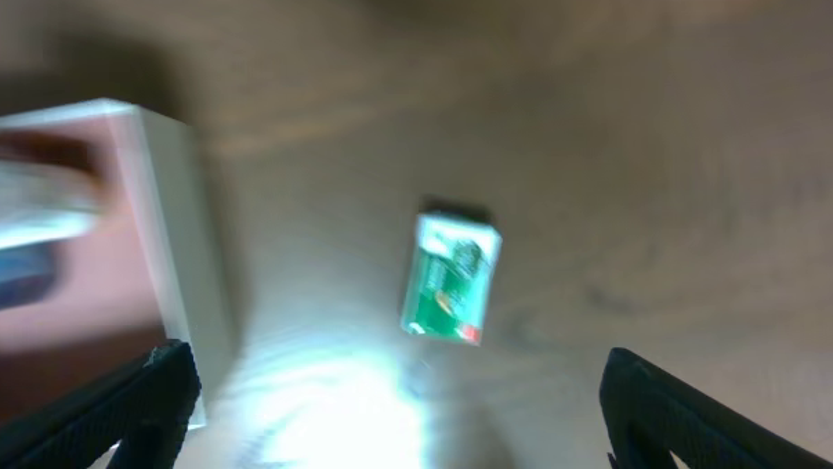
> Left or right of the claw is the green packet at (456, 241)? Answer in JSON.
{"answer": "right"}
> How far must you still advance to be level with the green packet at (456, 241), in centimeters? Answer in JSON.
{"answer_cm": 21.9}
